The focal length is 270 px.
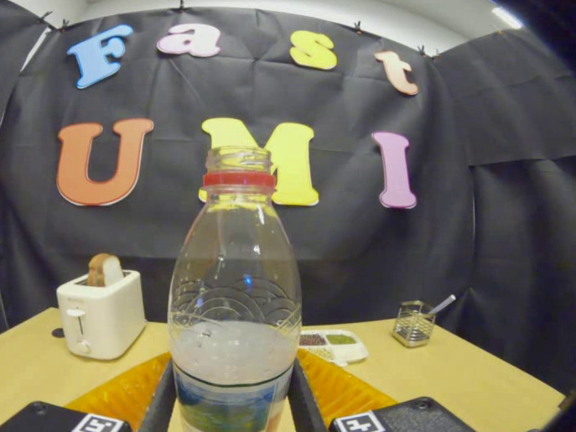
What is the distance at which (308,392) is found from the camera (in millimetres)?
88

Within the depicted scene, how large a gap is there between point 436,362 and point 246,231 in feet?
2.080

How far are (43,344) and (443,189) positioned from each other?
1348 millimetres

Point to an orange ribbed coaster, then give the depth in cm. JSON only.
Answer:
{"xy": [121, 393], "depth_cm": 7.0}

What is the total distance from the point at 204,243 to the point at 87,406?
0.287 feet

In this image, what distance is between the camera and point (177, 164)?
27.28 inches

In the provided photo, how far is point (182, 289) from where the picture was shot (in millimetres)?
93

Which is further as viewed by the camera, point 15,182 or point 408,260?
point 408,260

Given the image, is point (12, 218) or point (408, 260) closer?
point (12, 218)

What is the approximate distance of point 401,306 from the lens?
0.654m

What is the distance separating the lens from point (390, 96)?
94.9cm

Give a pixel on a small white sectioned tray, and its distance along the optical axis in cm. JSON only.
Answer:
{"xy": [334, 345], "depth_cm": 54.0}

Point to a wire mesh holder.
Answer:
(412,324)

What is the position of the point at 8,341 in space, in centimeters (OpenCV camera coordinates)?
(-56.5, 28.5, 27.8)

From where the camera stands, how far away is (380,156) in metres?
0.879

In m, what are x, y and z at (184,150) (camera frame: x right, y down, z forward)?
(-0.277, -0.215, 0.704)

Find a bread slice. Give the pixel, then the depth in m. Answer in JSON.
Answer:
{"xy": [112, 271], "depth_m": 0.468}

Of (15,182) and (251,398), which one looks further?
(15,182)

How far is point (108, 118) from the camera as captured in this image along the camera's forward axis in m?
0.651

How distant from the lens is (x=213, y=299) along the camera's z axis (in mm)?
88

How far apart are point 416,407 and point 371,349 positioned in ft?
1.850

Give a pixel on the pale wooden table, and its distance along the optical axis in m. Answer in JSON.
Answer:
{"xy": [20, 372], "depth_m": 0.213}
